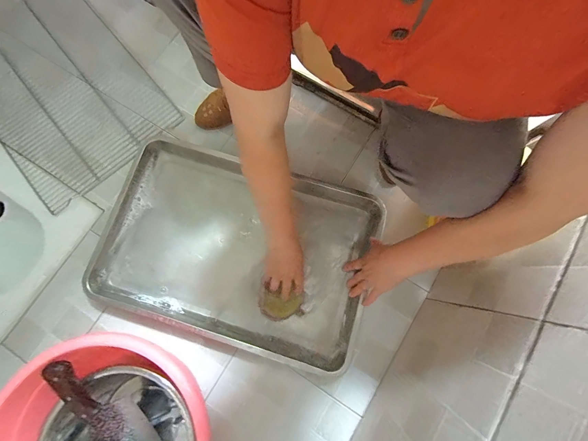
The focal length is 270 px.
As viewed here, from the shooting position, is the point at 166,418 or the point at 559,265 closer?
the point at 559,265

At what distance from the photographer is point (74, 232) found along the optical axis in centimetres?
63.9

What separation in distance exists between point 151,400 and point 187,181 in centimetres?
48.7

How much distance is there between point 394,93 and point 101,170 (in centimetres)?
69.1

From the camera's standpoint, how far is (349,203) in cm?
61.1

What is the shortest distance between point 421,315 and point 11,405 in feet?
2.478

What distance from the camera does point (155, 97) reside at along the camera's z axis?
68.0cm

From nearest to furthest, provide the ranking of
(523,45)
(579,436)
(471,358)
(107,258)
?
(523,45) < (579,436) < (471,358) < (107,258)

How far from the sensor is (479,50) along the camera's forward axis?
8.04 inches

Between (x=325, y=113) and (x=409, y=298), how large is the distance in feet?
1.584

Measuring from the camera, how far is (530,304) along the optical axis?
338mm

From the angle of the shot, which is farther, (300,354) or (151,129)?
(151,129)

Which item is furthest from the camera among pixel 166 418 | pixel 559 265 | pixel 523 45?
pixel 166 418

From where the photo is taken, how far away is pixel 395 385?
503mm

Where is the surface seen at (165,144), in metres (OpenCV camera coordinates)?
(-0.311, -0.184, 0.642)

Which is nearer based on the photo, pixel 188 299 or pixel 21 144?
pixel 188 299

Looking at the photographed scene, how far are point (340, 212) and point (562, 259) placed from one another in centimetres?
36.8

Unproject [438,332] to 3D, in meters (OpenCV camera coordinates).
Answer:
(0.259, 0.201, 0.477)

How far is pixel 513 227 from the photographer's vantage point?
10.98 inches

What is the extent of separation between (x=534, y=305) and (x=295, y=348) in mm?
398

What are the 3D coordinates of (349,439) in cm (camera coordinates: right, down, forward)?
(11.1, 44.1, 53.4)

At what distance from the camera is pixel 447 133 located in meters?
0.300

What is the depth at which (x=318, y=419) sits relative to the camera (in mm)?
552
